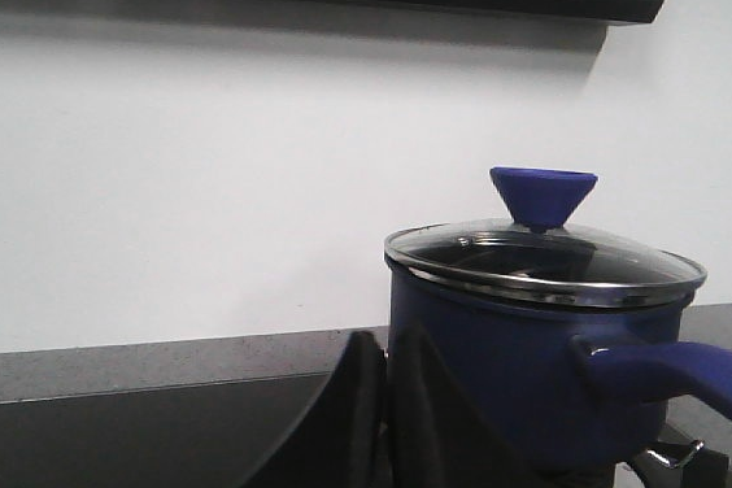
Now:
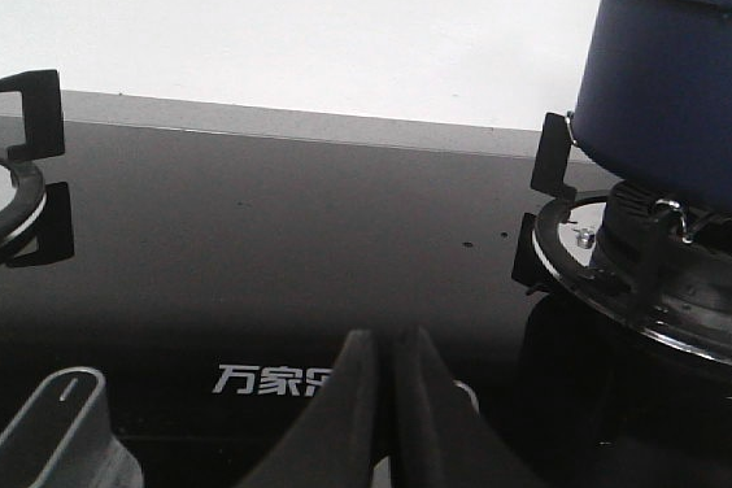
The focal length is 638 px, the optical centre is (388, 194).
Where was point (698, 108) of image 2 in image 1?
[471, 382]
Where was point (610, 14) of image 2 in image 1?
[399, 293]
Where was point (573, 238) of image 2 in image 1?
hidden
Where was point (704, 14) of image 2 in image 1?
[461, 311]
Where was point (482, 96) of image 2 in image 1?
[325, 303]
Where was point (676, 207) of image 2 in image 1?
hidden
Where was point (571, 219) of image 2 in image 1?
hidden
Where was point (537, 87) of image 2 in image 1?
[374, 288]
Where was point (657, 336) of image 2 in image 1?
out of view
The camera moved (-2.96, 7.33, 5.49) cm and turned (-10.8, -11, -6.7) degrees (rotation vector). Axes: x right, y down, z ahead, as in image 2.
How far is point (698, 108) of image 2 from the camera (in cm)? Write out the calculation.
In image 1: (471, 382)
Lens distortion: small
With the camera's turn undone = (471, 382) rotated by (10.8, 11, 6.7) degrees = (579, 277)
Parallax in y = 277 - 108 = 169 px
Pixels from centre = 277 - 194 = 83 px
Depth = (focal length * move down - pixels from centre * move ahead) / parallax = (638 * 7.33 - 83 * 5.49) / 169 = (4676.54 - 455.67) / 169 = 4220.87 / 169 = 25.0 cm
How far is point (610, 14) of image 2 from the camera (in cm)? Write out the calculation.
In image 1: (399, 293)
Lens distortion: small
With the camera's turn undone = (399, 293) rotated by (10.8, 11, 6.7) degrees = (518, 181)
Parallax in y = 181 - 14 = 167 px
Pixels from centre = 181 - 194 = -13 px
Depth = (focal length * move down - pixels from centre * move ahead) / parallax = (638 * 7.33 - (-13) * 5.49) / 167 = (4676.54 - (-71.37)) / 167 = 4747.91 / 167 = 28.4 cm
